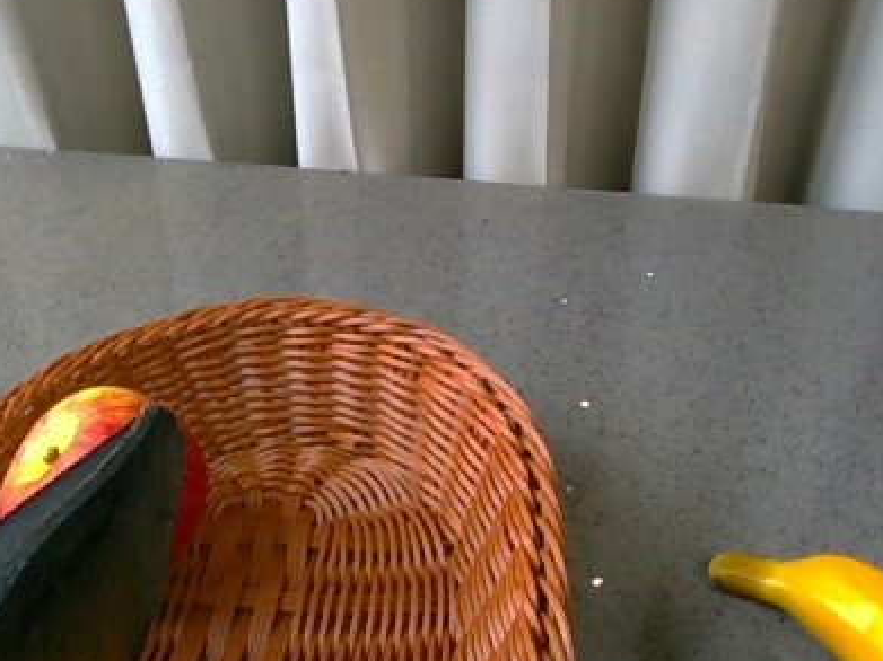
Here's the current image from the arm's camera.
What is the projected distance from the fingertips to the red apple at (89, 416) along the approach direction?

The gripper's remaining advance to be level with the red apple at (89, 416) is 17.8 cm.

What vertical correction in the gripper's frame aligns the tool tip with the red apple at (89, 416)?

The TCP, moving up or down in the end effector's frame to center on the red apple at (89, 416), needs to go 14.9 cm down.

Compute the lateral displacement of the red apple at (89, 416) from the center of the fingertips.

The lateral shift required before the jaws line up with the red apple at (89, 416) is 14.4 cm left.

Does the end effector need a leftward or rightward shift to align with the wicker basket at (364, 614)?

Relative to my fingers, the wicker basket is on my left.

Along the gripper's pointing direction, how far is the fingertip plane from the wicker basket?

In the pointing direction, the distance still to close between the jaws and the wicker basket is 14.7 cm.

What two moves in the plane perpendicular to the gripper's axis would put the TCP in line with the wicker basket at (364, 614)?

To line the gripper up with the wicker basket at (364, 614) in its own frame, it should move 4.3 cm left and 22.0 cm down.

